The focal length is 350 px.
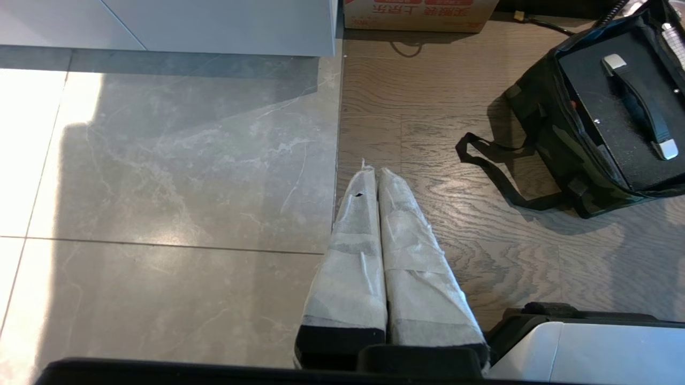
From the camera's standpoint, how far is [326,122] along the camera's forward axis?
711mm

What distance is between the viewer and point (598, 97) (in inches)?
22.03

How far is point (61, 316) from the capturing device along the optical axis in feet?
2.07

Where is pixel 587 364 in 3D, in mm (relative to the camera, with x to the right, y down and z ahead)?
(271, 193, 388)

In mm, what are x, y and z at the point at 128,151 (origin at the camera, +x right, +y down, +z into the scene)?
(-459, -93, 697)

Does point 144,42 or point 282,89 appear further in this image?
point 282,89

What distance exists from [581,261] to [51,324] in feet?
3.33

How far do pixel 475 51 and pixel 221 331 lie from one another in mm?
774

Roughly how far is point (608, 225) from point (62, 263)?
1070 mm

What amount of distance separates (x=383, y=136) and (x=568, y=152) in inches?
13.01

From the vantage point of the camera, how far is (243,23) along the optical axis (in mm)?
547

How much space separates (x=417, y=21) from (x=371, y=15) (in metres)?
0.10

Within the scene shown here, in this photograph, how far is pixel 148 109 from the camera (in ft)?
2.35

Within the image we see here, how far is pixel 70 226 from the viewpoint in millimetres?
665

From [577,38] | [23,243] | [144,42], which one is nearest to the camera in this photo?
[577,38]

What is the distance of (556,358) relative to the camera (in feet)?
1.28

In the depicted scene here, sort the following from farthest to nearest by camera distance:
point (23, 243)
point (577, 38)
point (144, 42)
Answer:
point (23, 243) → point (144, 42) → point (577, 38)

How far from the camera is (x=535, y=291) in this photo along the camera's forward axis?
64.0cm

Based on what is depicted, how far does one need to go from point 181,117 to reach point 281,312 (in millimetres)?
453

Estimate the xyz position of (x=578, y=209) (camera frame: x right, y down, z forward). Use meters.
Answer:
(0.441, 0.026, 0.657)

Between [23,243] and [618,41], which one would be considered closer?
[618,41]

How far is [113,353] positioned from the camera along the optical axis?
2.018ft
